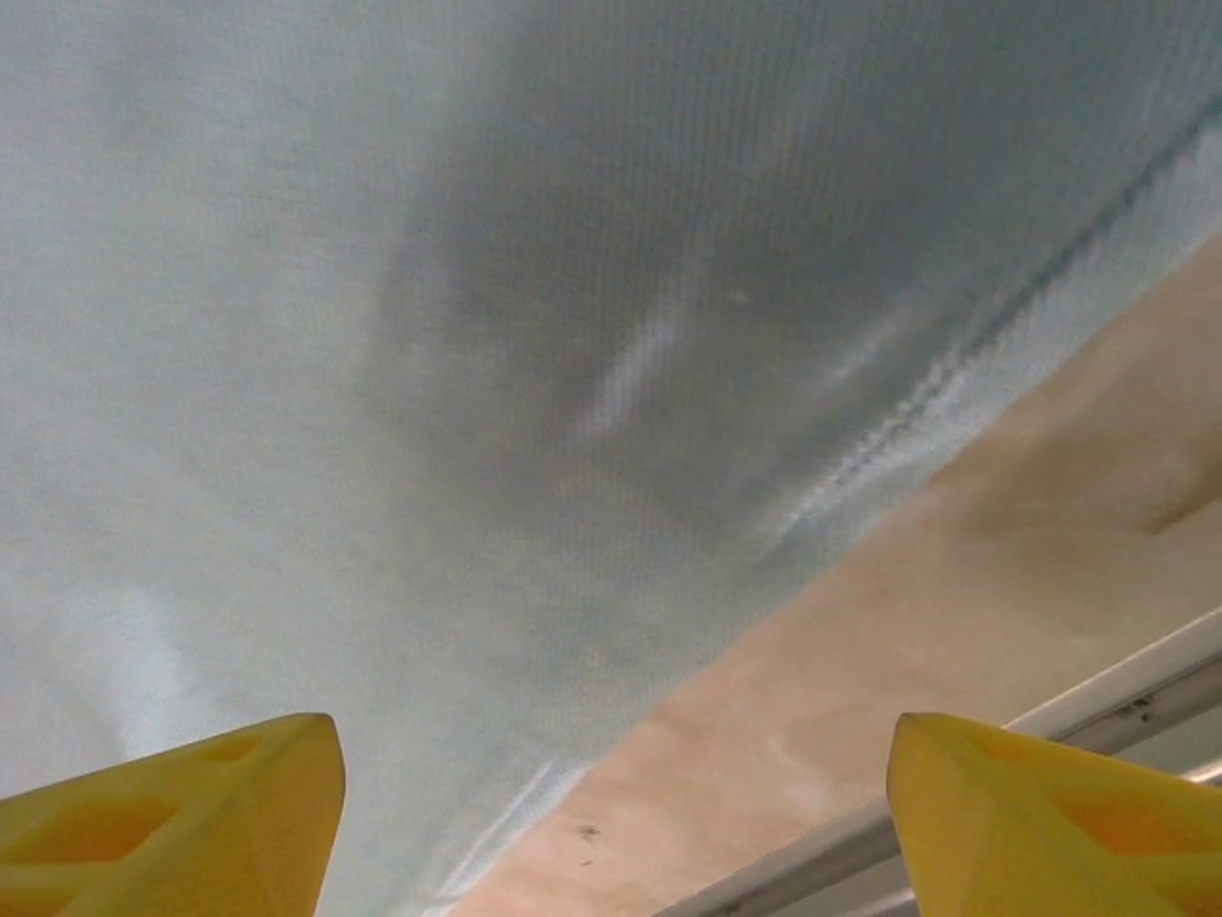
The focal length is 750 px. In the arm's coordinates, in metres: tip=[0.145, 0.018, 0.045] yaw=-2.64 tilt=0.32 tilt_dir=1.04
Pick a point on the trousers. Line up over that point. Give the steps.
Trousers: pixel (478, 289)
Spot straight below the gripper: (675, 559)
Gap right in the picture ≈ -0.029 m
Gap up in the picture ≈ 0.042 m
Picture right, in the arm's axes = (cos(yaw), sin(yaw)) = (cos(-2.64), sin(-2.64)) = (-0.877, -0.481)
Picture up, in the arm's axes = (-sin(yaw), cos(yaw)) = (0.481, -0.877)
Move = gap right × picture right + gap up × picture up = -0.029 × (-0.877, -0.481) + 0.042 × (0.481, -0.877) = (0.046, -0.023) m
Goal = tip + move = (0.145, 0.018) + (0.046, -0.023) = (0.191, -0.005) m
Distance to move = √(0.046² + (-0.023)²) = 0.051 m
Lined up before moving (within 0.02 m)? 0.051 ≥ 0.02, so no
